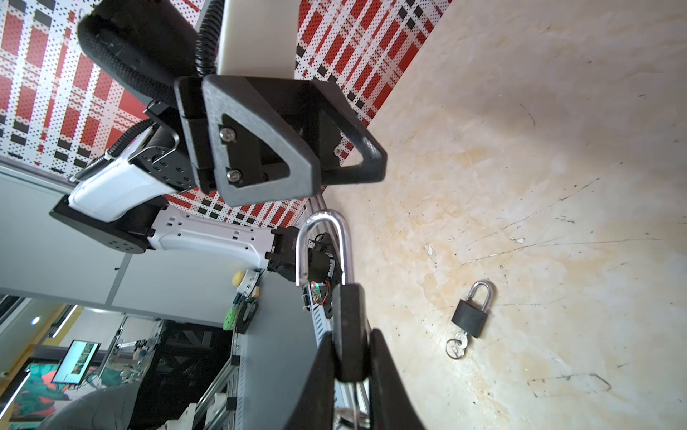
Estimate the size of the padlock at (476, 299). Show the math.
Physical span ≈ 6.0 cm
Opposite edges: (464, 330), (485, 280)
Apparent span = √((485 - 464)² + (330 - 280)²) = 54 px
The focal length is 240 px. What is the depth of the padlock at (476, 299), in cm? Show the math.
Depth = focal length × physical span / apparent span = 240 × 6.0 / 54 = 26.7 cm
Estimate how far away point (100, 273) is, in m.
0.746
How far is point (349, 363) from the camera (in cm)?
7.5
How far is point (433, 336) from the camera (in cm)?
31.3
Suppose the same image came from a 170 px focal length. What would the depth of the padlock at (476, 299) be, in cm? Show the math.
Depth = focal length × physical span / apparent span = 170 × 6.0 / 54 = 18.9 cm
